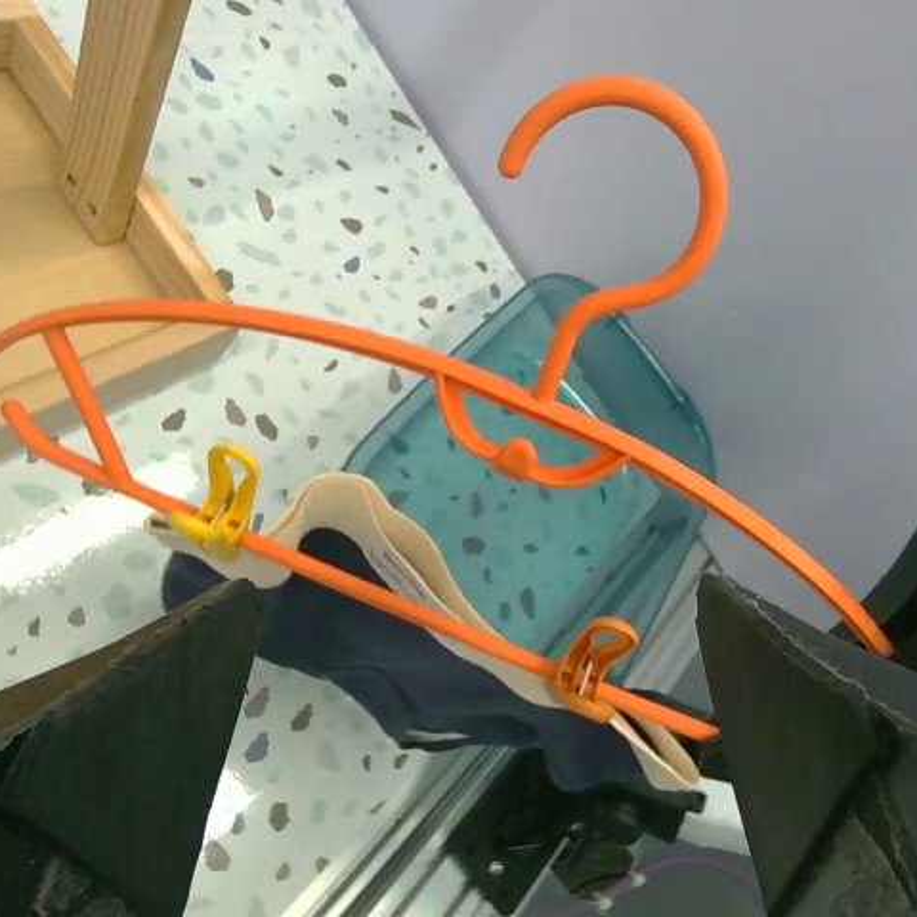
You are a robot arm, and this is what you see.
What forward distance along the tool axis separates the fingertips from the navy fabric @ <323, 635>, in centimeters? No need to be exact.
~9 cm.

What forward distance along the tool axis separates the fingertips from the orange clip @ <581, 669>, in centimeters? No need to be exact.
~4 cm.

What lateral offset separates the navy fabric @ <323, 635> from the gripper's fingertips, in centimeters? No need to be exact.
Left by 8 cm.

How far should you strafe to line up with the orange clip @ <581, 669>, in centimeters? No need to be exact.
Right by 3 cm.

